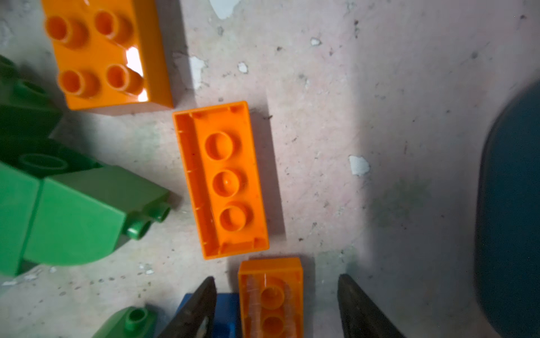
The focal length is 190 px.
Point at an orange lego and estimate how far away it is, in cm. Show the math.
Position in the image: (270, 279)
Edges: (240, 297), (302, 297)
Size in the image = 302 − 240 = 62 px
Physical size ≈ 3.2 cm
Depth = focal length × physical size / size in the image = 190 × 3.2 / 62 = 9.8 cm
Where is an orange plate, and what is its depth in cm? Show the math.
Position in the image: (214, 134)
Edges: (188, 186), (258, 175)
Size in the image = √((258 − 188)² + (186 − 175)²) = 71 px
Physical size ≈ 3.2 cm
Depth = focal length × physical size / size in the image = 190 × 3.2 / 71 = 8.6 cm
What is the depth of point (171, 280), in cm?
10.7
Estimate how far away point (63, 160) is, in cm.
8.9
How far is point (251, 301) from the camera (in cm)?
10.0
